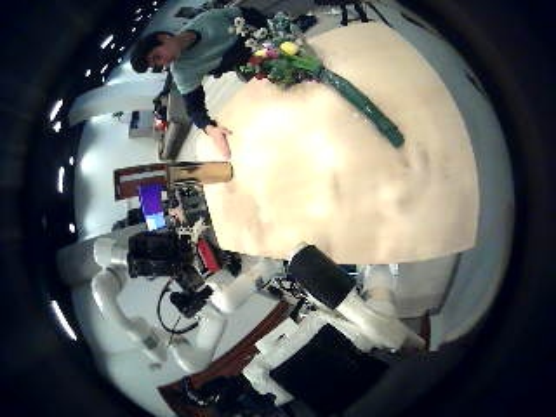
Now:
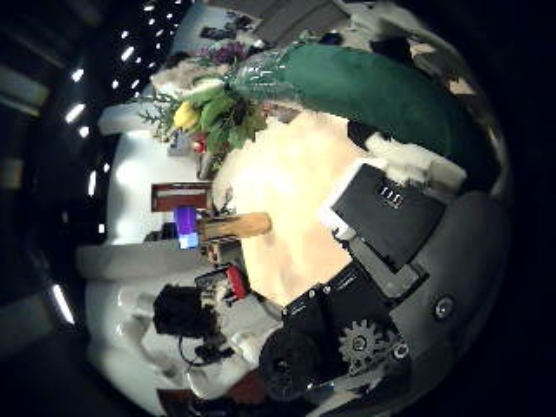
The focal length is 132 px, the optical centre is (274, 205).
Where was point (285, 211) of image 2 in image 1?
[244, 157]
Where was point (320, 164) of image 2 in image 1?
[272, 109]
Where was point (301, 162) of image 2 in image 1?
[257, 111]
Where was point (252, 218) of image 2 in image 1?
[214, 165]
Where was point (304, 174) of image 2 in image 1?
[259, 120]
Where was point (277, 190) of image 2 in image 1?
[236, 141]
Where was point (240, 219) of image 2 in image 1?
[201, 165]
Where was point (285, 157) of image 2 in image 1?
[243, 110]
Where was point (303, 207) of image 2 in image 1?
[259, 149]
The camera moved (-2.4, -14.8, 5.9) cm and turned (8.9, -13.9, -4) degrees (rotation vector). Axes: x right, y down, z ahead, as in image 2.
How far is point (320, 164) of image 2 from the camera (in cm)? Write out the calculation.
In image 1: (272, 109)
Lens distortion: too large to triangulate
Estimated depth: about 38.9 cm
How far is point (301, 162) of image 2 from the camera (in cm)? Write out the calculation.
In image 1: (257, 111)
Lens distortion: too large to triangulate
Estimated depth: about 45.0 cm
